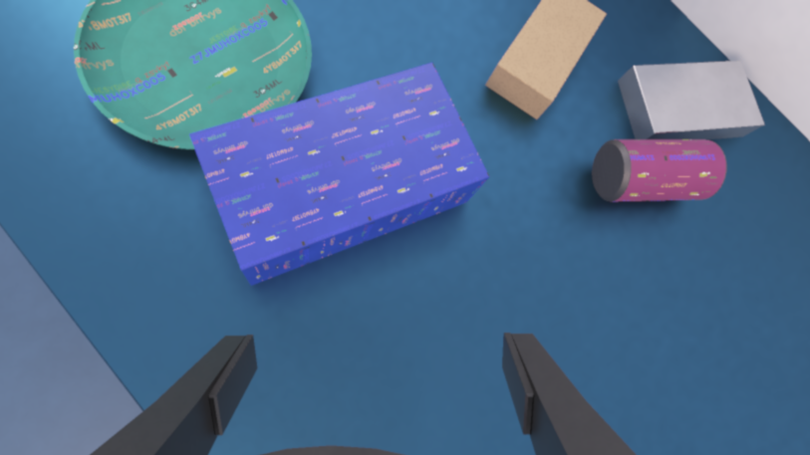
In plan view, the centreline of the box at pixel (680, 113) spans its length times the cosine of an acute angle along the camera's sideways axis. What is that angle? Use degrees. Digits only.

10

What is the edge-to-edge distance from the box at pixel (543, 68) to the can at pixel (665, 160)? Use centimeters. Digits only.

7.3

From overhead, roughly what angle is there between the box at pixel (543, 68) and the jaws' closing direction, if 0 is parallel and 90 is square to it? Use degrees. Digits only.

57

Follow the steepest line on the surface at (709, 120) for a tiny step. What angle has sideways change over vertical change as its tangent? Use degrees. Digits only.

90

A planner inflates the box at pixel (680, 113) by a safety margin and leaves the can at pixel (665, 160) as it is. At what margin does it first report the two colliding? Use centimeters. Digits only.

1.2

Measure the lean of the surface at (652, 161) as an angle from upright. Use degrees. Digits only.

83

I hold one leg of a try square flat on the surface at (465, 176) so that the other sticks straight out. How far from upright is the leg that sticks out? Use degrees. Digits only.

0

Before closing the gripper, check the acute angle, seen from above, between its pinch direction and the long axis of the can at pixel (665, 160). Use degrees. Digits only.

4

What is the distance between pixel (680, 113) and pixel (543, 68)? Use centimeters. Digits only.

17.4

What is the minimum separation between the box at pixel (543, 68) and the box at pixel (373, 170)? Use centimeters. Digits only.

8.5

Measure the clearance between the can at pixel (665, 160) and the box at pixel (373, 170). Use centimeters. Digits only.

15.1

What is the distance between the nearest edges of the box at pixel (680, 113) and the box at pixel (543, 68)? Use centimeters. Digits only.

6.0

